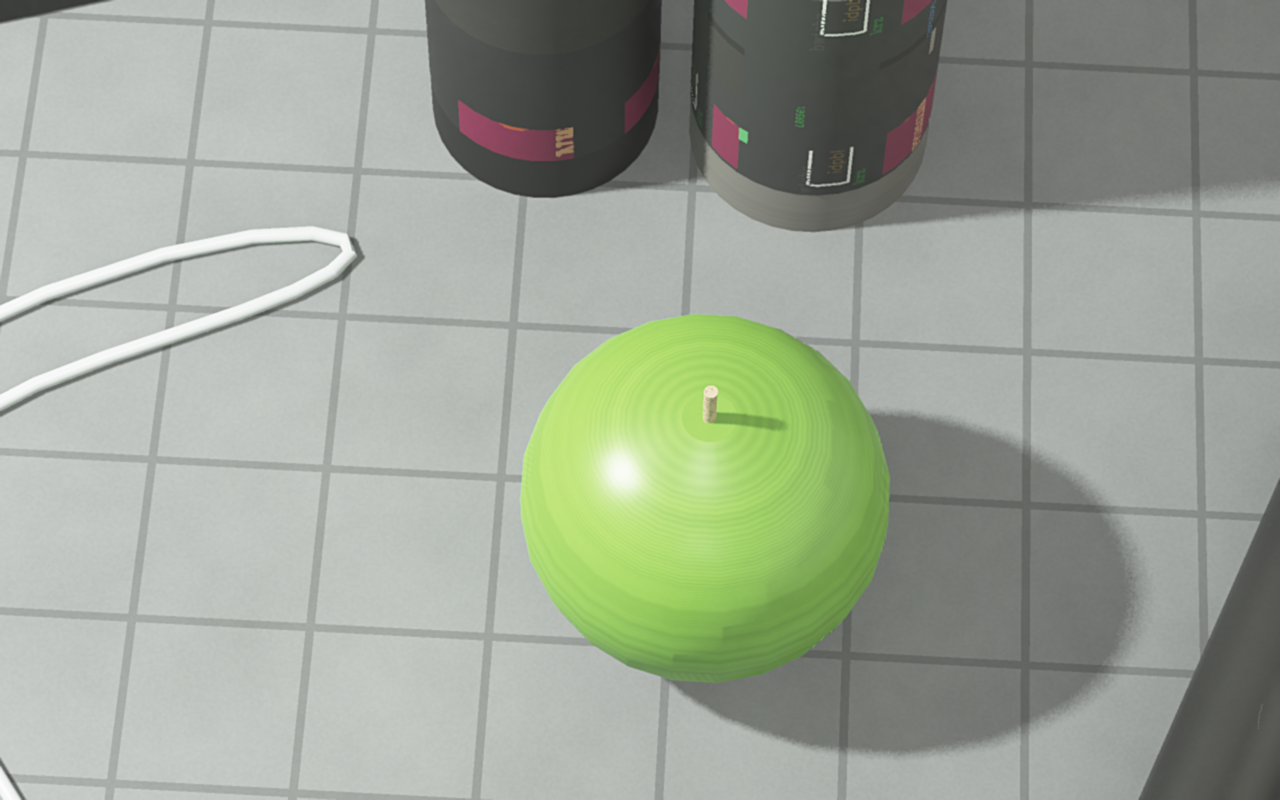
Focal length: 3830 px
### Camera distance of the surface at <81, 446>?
78.3 cm or so.

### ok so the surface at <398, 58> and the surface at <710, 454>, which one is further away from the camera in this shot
I think the surface at <398, 58>.

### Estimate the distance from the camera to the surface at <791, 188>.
Around 79.4 cm.

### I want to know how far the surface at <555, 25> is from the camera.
Looks like 75.5 cm.

